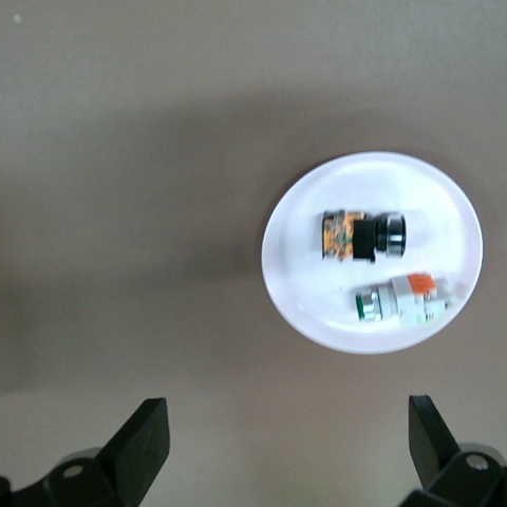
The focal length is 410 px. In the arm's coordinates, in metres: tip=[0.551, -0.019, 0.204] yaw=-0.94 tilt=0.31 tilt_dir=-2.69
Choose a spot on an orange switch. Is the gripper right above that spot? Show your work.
Orange switch: at (360, 236)
Spot straight below the gripper: (313, 227)
Offset right in the image ≈ 0.039 m
Offset up in the image ≈ 0.002 m
Image right, in the arm's axes = (cos(yaw), sin(yaw)) = (cos(-0.94), sin(-0.94)) = (0.590, -0.808)
Image up, in the arm's axes = (-sin(yaw), cos(yaw)) = (0.808, 0.590)
Move = offset right × image right + offset up × image up = 0.039 × (0.590, -0.808) + 0.002 × (0.808, 0.590) = (0.025, -0.030) m
Goal = tip + move = (0.551, -0.019) + (0.025, -0.030) = (0.576, -0.049) m
Length of the move = √(0.025² + (-0.030)²) = 0.039 m
Lined up (within 0.02 m)? 0.039 ≥ 0.02, so no
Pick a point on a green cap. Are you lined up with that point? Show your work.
Green cap: at (399, 299)
Spot straight below the gripper: (313, 227)
Offset right in the image ≈ 0.073 m
Offset up in the image ≈ -0.051 m
Image right, in the arm's axes = (cos(yaw), sin(yaw)) = (cos(-0.94), sin(-0.94)) = (0.590, -0.808)
Image up, in the arm's axes = (-sin(yaw), cos(yaw)) = (0.808, 0.590)
Move = offset right × image right + offset up × image up = 0.073 × (0.590, -0.808) + (-0.051) × (0.808, 0.590) = (0.002, -0.089) m
Goal = tip + move = (0.551, -0.019) + (0.002, -0.089) = (0.553, -0.108) m
Length of the move = √(0.002² + (-0.089)²) = 0.089 m
Lined up (within 0.02 m)? 0.089 ≥ 0.02, so no
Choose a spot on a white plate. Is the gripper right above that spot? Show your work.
White plate: at (439, 211)
Spot straight below the gripper: (313, 227)
Offset right in the image ≈ 0.106 m
Offset up in the image ≈ 0.015 m
Image right, in the arm's axes = (cos(yaw), sin(yaw)) = (cos(-0.94), sin(-0.94)) = (0.590, -0.808)
Image up, in the arm's axes = (-sin(yaw), cos(yaw)) = (0.808, 0.590)
Move = offset right × image right + offset up × image up = 0.106 × (0.590, -0.808) + 0.015 × (0.808, 0.590) = (0.075, -0.077) m
Goal = tip + move = (0.551, -0.019) + (0.075, -0.077) = (0.626, -0.096) m
Length of the move = √(0.075² + (-0.077)²) = 0.107 m
Lined up (within 0.02 m)? 0.107 ≥ 0.02, so no
